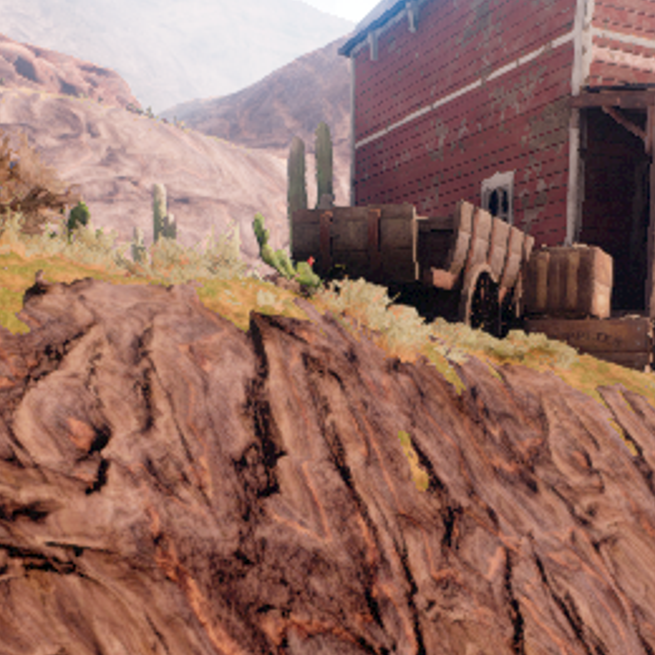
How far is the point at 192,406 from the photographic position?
9.35 ft

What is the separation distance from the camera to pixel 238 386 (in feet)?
10.1

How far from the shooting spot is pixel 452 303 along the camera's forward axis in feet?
25.3

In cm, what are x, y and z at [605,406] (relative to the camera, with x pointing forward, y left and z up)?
(535, -188, -55)

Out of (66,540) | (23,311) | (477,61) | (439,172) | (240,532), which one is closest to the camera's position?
(66,540)

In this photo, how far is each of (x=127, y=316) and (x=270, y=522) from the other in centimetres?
104

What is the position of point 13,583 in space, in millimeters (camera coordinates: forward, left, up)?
(1838, 733, -601)

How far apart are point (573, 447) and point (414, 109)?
45.4ft

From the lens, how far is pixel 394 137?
18.3m

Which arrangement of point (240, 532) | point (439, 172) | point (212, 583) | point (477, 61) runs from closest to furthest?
1. point (212, 583)
2. point (240, 532)
3. point (477, 61)
4. point (439, 172)

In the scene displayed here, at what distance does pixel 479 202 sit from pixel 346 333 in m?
11.6

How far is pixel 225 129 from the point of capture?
212ft

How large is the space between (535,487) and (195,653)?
263 centimetres

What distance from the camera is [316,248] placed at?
290 inches

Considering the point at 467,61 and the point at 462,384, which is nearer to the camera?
the point at 462,384

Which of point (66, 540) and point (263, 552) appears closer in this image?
point (66, 540)

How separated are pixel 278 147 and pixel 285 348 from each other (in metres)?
54.4

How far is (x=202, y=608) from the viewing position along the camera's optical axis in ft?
7.03

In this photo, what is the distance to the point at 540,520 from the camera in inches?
153

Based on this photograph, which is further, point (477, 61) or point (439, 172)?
point (439, 172)

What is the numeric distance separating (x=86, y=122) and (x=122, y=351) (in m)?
42.0

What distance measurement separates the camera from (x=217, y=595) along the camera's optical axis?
221 centimetres

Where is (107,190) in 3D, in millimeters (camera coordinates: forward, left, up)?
(39860, 10006, 5814)
